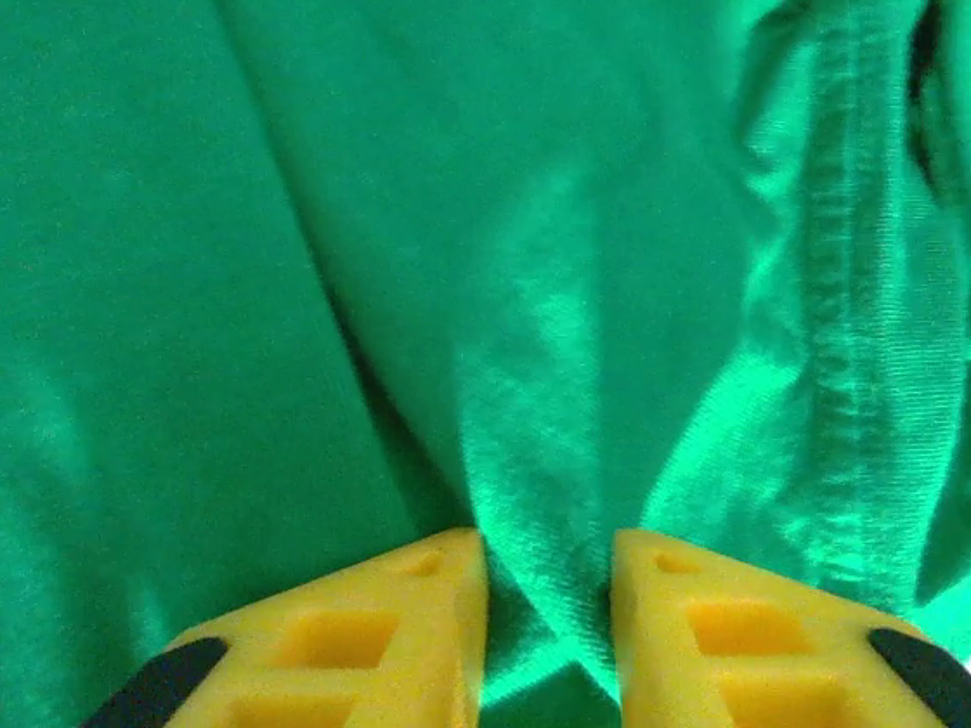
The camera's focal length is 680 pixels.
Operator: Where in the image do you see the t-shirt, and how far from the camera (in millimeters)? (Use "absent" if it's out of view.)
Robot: 411,208, 86 mm
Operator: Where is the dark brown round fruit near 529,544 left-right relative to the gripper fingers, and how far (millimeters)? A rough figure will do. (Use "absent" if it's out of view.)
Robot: absent
